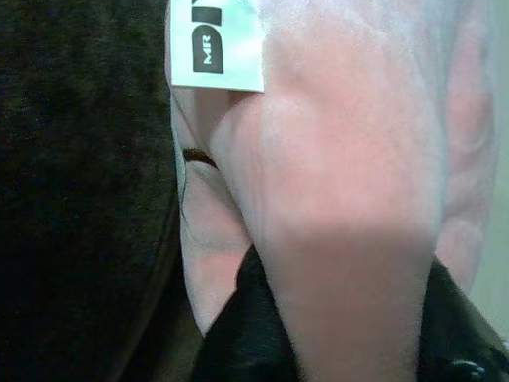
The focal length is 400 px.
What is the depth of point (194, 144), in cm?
8.7
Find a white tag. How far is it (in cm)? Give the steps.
Position in the image: (218, 33)
Edges: (170, 40), (262, 40)
Size in pixels = 262 − 170 = 92 px
Real size ≈ 1.6 cm
Distance = focal length × real size ÷ size in pixels = 400 × 1.6 ÷ 92 = 7.0 cm
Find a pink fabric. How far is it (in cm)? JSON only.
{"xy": [355, 173], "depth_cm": 6.5}
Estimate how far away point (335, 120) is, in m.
0.066
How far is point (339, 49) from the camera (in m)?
0.071
